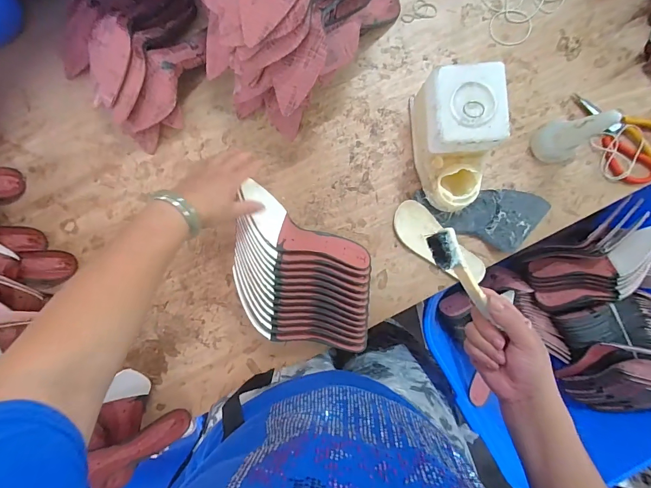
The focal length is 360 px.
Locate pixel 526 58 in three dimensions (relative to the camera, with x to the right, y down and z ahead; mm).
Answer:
(348, -324, 618)

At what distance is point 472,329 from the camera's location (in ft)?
1.398

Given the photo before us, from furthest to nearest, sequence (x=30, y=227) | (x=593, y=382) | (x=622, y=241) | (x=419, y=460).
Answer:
1. (x=593, y=382)
2. (x=622, y=241)
3. (x=30, y=227)
4. (x=419, y=460)

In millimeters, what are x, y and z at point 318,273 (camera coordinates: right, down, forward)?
(-11, 47, 568)

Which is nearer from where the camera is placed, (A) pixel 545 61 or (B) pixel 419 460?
(B) pixel 419 460

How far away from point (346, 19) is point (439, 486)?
0.567m

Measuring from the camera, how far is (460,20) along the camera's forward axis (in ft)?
2.029

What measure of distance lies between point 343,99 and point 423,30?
18.8 cm

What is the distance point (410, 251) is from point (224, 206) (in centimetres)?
32.6

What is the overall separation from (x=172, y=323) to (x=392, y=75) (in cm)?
58.4

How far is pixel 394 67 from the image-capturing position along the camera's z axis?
2.035ft

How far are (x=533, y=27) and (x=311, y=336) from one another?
0.656 m

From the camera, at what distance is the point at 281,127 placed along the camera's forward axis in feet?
2.017

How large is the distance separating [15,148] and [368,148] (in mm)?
629

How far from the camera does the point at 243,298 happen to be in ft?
1.792

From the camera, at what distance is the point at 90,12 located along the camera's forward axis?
548 millimetres

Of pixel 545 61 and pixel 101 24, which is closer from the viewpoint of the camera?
pixel 101 24

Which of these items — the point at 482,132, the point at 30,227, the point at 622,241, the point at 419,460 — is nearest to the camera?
the point at 419,460

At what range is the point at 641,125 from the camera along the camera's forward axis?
62.5 cm

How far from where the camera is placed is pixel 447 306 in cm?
79.8

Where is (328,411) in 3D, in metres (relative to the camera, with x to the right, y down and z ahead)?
(0.002, 0.155, 0.334)

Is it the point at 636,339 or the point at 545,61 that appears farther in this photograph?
the point at 636,339

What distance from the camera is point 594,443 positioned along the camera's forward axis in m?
0.853
